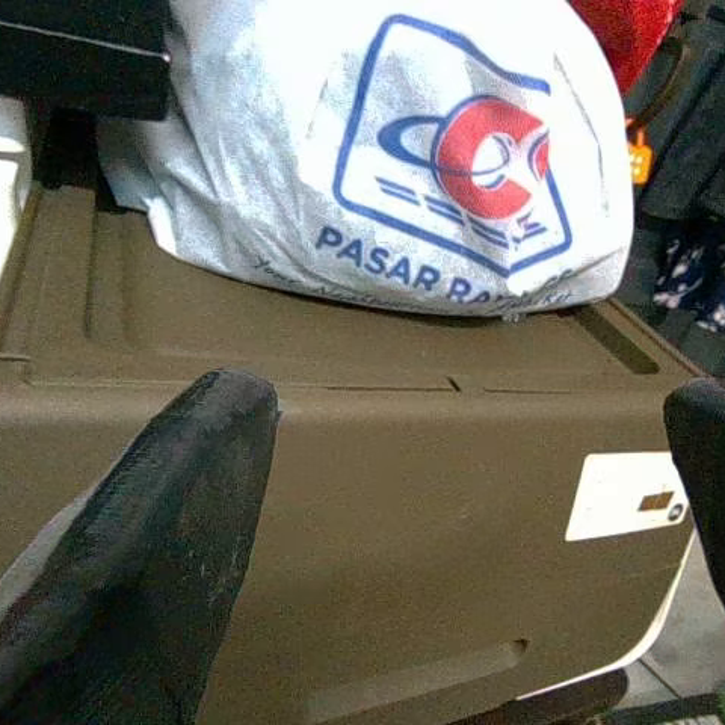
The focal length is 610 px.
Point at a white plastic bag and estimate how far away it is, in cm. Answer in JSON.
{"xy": [396, 154], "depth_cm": 30.9}
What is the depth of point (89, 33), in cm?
26.4
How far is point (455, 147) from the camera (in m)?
0.312
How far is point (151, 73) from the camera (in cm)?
28.6
